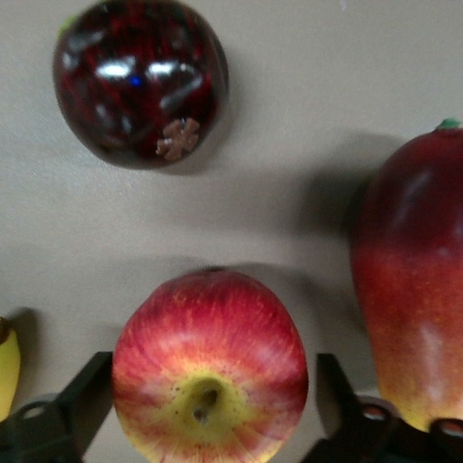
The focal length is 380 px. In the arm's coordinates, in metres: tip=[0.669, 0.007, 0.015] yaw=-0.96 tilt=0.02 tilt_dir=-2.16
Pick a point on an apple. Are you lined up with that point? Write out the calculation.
Apple: pixel (208, 367)
Spot straight below the gripper: (215, 377)
Error right in the picture ≈ 0.001 m
Error up in the picture ≈ 0.027 m
Picture right, in the arm's axes = (cos(yaw), sin(yaw)) = (cos(-0.96), sin(-0.96)) = (0.574, -0.819)
Picture up, in the arm's axes = (-sin(yaw), cos(yaw)) = (0.819, 0.574)
Move = error right × picture right + error up × picture up = 0.001 × (0.574, -0.819) + 0.027 × (0.819, 0.574) = (0.023, 0.015) m
New position = tip + move = (0.669, 0.007) + (0.023, 0.015) = (0.692, 0.022) m
Length of the move = √(0.023² + 0.015²) = 0.027 m
Lined up (within 0.02 m)? 0.027 ≥ 0.02, so no
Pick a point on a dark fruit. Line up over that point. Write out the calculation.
Dark fruit: pixel (140, 81)
Spot straight below the gripper: (215, 377)
Error right in the picture ≈ -0.019 m
Error up in the picture ≈ 0.116 m
Picture right, in the arm's axes = (cos(yaw), sin(yaw)) = (cos(-0.96), sin(-0.96)) = (0.574, -0.819)
Picture up, in the arm's axes = (-sin(yaw), cos(yaw)) = (0.819, 0.574)
Move = error right × picture right + error up × picture up = -0.019 × (0.574, -0.819) + 0.116 × (0.819, 0.574) = (0.084, 0.082) m
New position = tip + move = (0.669, 0.007) + (0.084, 0.082) = (0.753, 0.089) m
Length of the move = √(0.084² + 0.082²) = 0.117 m
Lined up to begin with (within 0.02 m)? 0.117 ≥ 0.02, so no
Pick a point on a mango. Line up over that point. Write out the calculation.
Mango: pixel (448, 280)
Spot straight below the gripper: (215, 377)
Error right in the picture ≈ 0.079 m
Error up in the picture ≈ 0.051 m
Picture right, in the arm's axes = (cos(yaw), sin(yaw)) = (cos(-0.96), sin(-0.96)) = (0.574, -0.819)
Picture up, in the arm's axes = (-sin(yaw), cos(yaw)) = (0.819, 0.574)
Move = error right × picture right + error up × picture up = 0.079 × (0.574, -0.819) + 0.051 × (0.819, 0.574) = (0.087, -0.035) m
New position = tip + move = (0.669, 0.007) + (0.087, -0.035) = (0.756, -0.028) m
Length of the move = √(0.087² + (-0.035)²) = 0.094 m
Lined up to begin with (within 0.02 m)? 0.094 ≥ 0.02, so no
